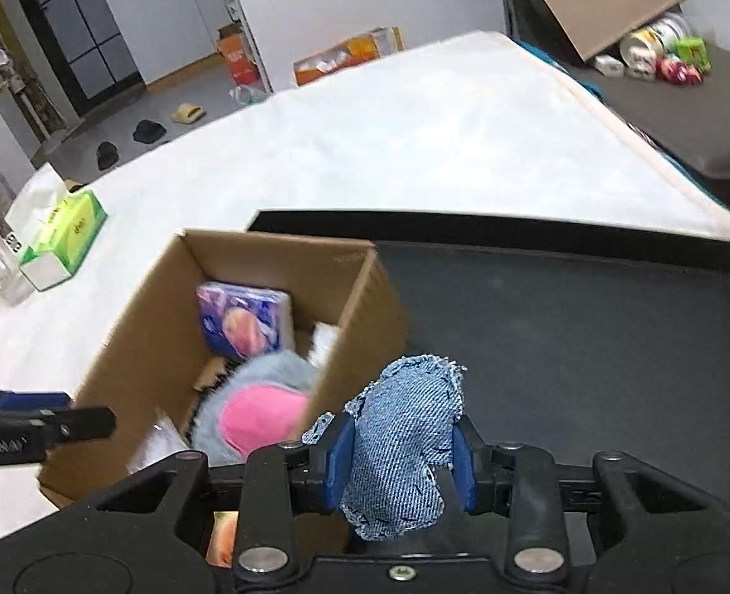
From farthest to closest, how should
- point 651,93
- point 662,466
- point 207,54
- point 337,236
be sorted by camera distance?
point 207,54
point 651,93
point 337,236
point 662,466

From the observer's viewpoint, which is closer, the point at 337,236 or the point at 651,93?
the point at 337,236

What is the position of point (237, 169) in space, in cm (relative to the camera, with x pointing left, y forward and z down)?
(17.0, 59.0, -16.8)

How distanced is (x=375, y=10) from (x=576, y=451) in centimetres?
159.3

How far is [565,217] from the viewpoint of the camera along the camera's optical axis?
1.226 feet

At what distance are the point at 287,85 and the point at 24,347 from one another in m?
1.342

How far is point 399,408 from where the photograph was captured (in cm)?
13.2

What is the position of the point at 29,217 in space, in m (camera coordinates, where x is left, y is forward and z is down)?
(0.486, 0.543, -0.117)

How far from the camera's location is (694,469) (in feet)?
0.707

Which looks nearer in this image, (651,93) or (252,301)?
(252,301)

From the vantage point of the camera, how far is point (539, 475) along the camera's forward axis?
8.0 cm

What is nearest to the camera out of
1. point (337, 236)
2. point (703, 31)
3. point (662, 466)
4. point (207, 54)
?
point (662, 466)

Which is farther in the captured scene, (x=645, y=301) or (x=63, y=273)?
(x=63, y=273)

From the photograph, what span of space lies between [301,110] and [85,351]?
0.445 meters

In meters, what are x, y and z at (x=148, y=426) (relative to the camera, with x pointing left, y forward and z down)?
(0.153, 0.295, 0.089)

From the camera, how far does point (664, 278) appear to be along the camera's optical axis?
11.82 inches

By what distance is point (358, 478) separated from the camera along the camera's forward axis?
128 millimetres

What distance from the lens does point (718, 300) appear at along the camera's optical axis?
0.902 ft

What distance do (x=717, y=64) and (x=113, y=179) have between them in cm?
107.4

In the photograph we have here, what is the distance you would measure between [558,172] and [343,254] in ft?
0.861

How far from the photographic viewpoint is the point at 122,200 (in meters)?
0.651

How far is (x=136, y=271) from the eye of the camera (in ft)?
1.671

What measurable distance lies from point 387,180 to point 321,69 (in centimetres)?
100.4
